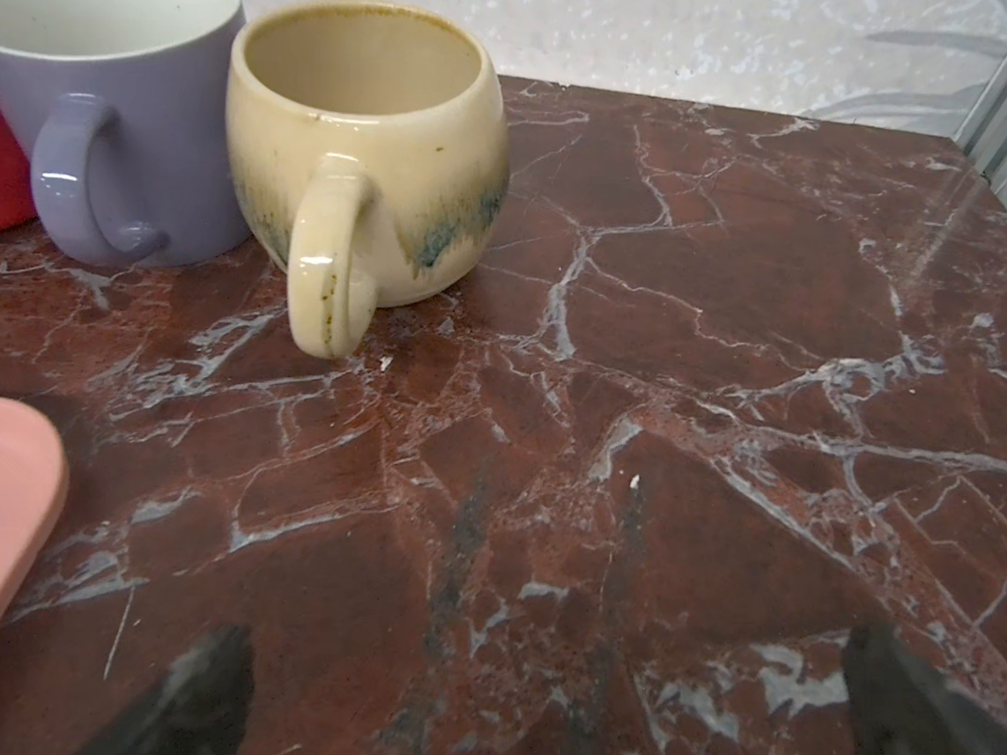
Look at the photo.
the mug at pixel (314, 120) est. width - 3.7 in
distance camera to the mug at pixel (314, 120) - 7.0 in
